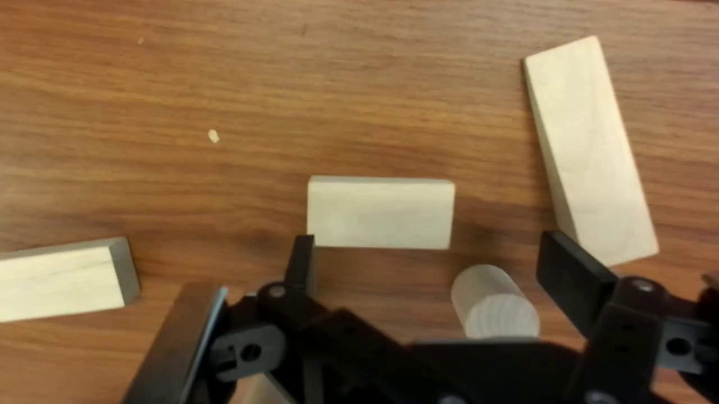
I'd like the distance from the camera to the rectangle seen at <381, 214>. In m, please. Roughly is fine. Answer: 0.16
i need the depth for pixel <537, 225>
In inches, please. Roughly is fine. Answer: 7
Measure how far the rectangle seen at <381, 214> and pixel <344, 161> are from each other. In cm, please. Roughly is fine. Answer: 3
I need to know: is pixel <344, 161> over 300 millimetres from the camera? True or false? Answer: false
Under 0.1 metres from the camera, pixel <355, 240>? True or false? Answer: false
